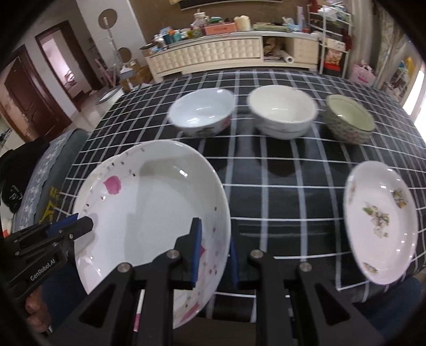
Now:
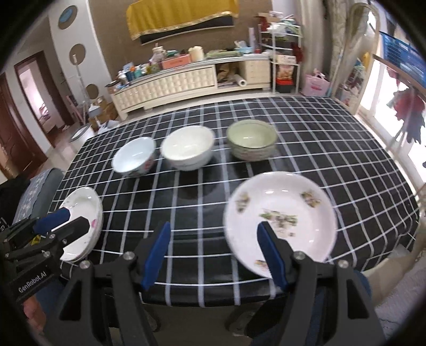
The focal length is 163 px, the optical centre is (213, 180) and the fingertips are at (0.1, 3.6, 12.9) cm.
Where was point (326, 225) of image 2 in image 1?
[411, 229]
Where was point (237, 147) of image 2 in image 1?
[343, 124]
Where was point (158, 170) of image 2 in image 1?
[233, 132]
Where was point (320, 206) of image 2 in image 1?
[407, 207]
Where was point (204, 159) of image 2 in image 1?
[305, 128]
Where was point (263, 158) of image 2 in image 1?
[361, 143]
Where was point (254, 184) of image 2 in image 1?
[363, 172]
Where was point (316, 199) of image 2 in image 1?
[403, 200]
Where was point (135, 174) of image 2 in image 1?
[204, 134]
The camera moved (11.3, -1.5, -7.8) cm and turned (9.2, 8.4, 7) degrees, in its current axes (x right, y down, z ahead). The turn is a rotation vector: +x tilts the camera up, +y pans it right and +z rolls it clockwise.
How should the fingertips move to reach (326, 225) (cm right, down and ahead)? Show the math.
In image 1: (411, 229)
Lens distortion: too large to triangulate
Estimated depth ≈ 19.8 cm
Right of the camera ≈ 17.2 cm
Down from the camera ≈ 6.8 cm
From the fingertips = (right, down, depth) − fingertips = (17.2, 6.8, 19.8) − (0.1, 3.6, 12.9) = (17.1, 3.2, 6.9) cm
If I closed now, would that point be between the fingertips? no
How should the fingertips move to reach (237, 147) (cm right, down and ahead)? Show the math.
In image 1: (343, 124)
Lens distortion: too large to triangulate
Estimated depth ≈ 29.3 cm
Right of the camera ≈ 4.4 cm
Down from the camera ≈ -6.1 cm
From the fingertips = (right, down, depth) − fingertips = (4.4, -6.1, 29.3) − (0.1, 3.6, 12.9) = (4.3, -9.7, 16.4) cm
If I closed now, would that point be between the fingertips? no
